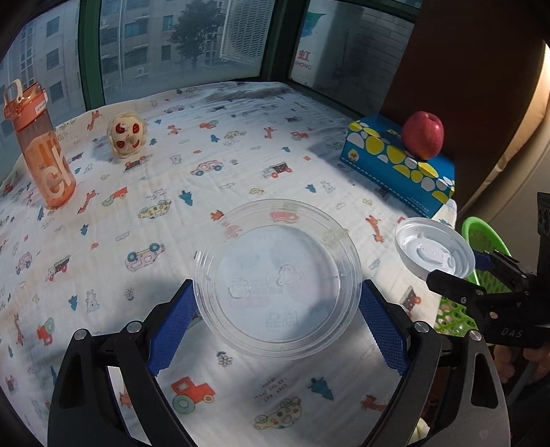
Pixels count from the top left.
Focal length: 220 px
<question>Distance of the surface at 213,169 from camera < 18 cm? (Y/N)</question>
<answer>N.</answer>
<question>In terms of distance to the camera, which is greater: the surface at 136,230 or the surface at 380,136?</question>
<answer>The surface at 380,136.</answer>
<question>Guess how far the surface at 353,155 is from the lens. Measure in cm.</question>
<answer>37.8 cm.</answer>
<question>Q: distance between the surface at 353,155 and the surface at 296,178 (cm)?</question>
<answer>13.1 cm.</answer>
<question>How far apart, point to point, are the surface at 380,136 and the surface at 236,136 (cm)?</question>
<answer>27.5 cm.</answer>
<question>Farther one, the surface at 296,178 or the surface at 300,327?</question>
<answer>The surface at 296,178.</answer>
<question>The surface at 236,136: less than 20 cm from camera? (Y/N)</question>
<answer>N.</answer>
